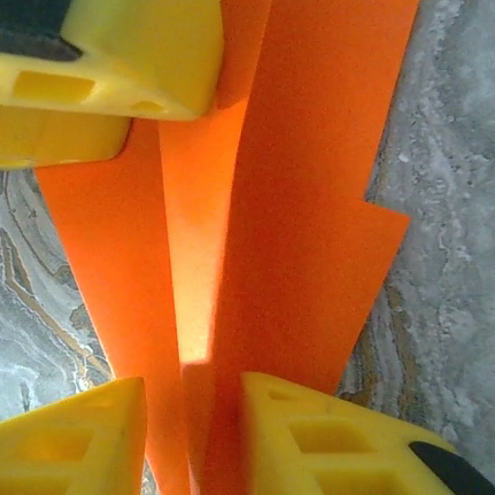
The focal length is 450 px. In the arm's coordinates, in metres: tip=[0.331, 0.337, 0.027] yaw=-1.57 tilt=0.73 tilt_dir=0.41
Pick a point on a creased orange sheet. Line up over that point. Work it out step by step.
Creased orange sheet: at (269, 294)
Going straight down, the gripper lands at: (192, 396)
Error right in the image ~ 0.018 m
Error up in the image ~ 0.020 m
Image right, in the arm's axes = (cos(yaw), sin(yaw)) = (cos(-1.57), sin(-1.57)) = (0.001, -1.000)
Image up, in the arm's axes = (-sin(yaw), cos(yaw)) = (1.000, 0.001)
Move = error right * image right + error up * image up = 0.018 * (0.001, -1.000) + 0.020 * (1.000, 0.001) = (0.020, -0.018) m
New position = tip + move = (0.331, 0.337) + (0.020, -0.018) = (0.351, 0.319) m
Distance to move = sqrt(0.020**2 + (-0.018)**2) = 0.027 m
Lined up before moving (within 0.02 m)? 0.027 >= 0.02, so no
